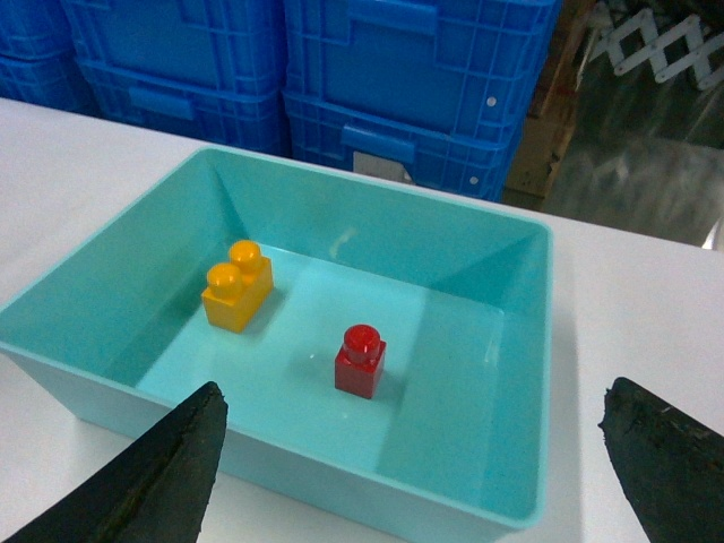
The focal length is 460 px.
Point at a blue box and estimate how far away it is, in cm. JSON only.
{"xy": [307, 468], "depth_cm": 23.1}
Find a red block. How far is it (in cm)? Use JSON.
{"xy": [360, 362], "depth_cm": 32.7}
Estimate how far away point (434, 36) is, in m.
0.496
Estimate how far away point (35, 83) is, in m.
0.655
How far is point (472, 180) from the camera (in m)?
0.600
